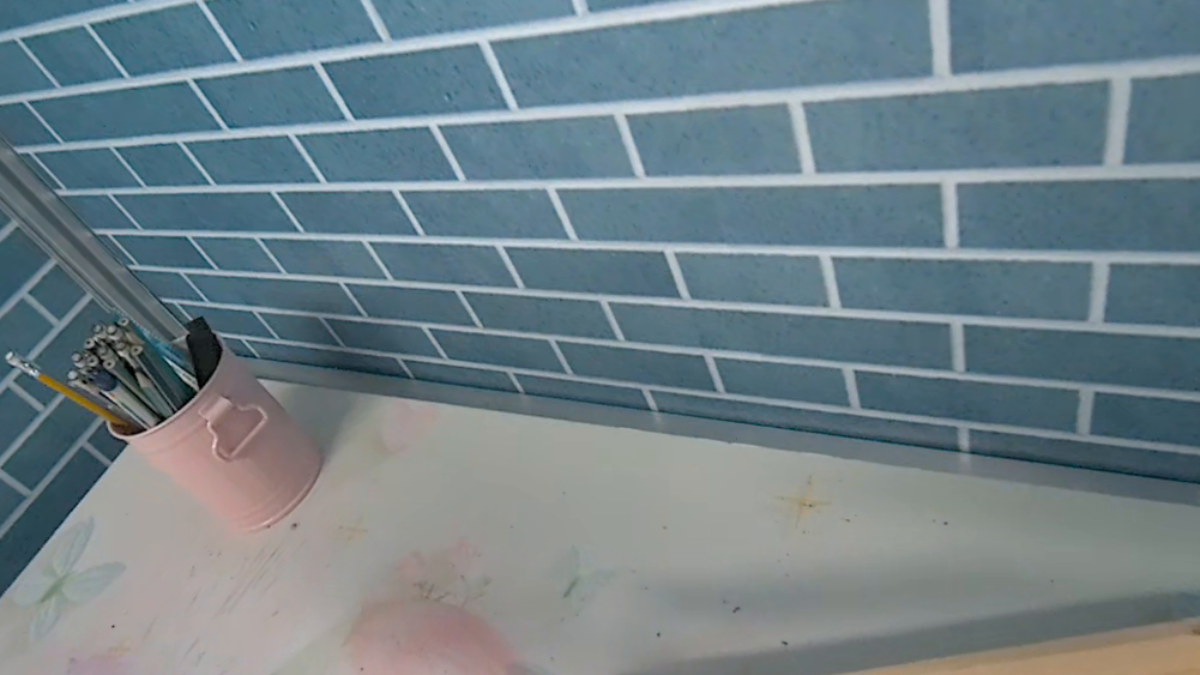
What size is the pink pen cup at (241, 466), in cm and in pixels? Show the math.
Real size ~ 11.1 cm
Edges: (186, 404), (284, 515)
Size in the image = sqrt((284 - 186)**2 + (515 - 404)**2) = 148 px
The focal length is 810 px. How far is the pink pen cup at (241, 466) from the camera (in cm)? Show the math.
Depth = focal length * real size / size in the image = 810 * 11.1 / 148 = 60.8 cm
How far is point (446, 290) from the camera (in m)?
0.59
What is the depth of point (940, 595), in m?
0.43
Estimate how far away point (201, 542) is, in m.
0.65
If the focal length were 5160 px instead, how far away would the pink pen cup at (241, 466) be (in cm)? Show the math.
Depth = focal length * real size / size in the image = 5160 * 11.1 / 148 = 387.0 cm
